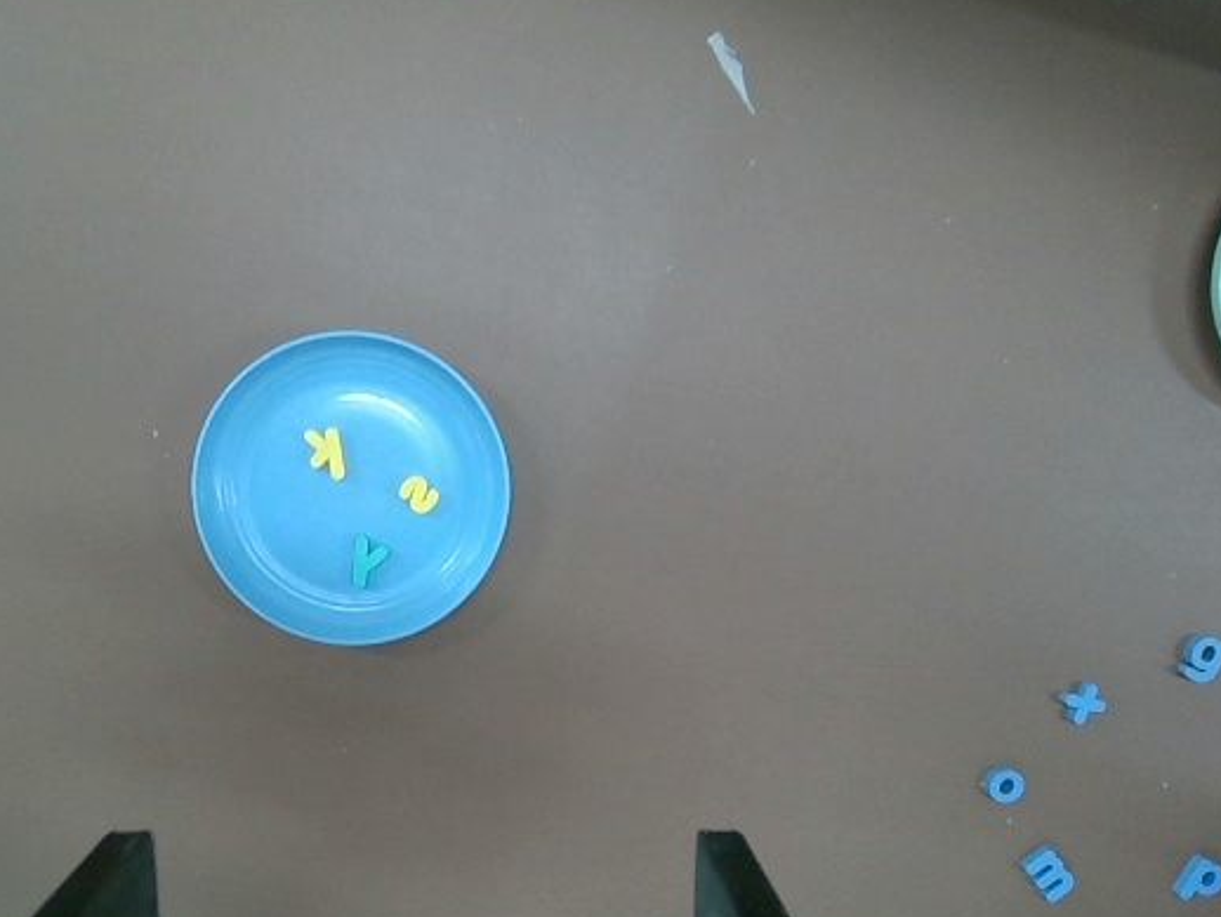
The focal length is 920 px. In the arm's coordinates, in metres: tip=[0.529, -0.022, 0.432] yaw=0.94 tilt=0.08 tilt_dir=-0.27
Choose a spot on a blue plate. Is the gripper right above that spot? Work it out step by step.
Blue plate: at (354, 531)
Going straight down, the gripper lands at: (450, 492)
Offset right in the image: about -0.063 m
Offset up in the image: about -0.025 m
Image right, in the arm's axes = (cos(yaw), sin(yaw)) = (cos(0.94), sin(0.94)) = (0.590, 0.808)
Image up, in the arm's axes = (-sin(yaw), cos(yaw)) = (-0.808, 0.590)
Move = offset right * image right + offset up * image up = -0.063 * (0.590, 0.808) + (-0.025) * (-0.808, 0.590) = (-0.017, -0.066) m
New position = tip + move = (0.529, -0.022) + (-0.017, -0.066) = (0.512, -0.088) m
Distance to move = sqrt((-0.017)^2 + (-0.066)^2) = 0.068 m
Lined up (within 0.02 m)? 0.068 >= 0.02, so no
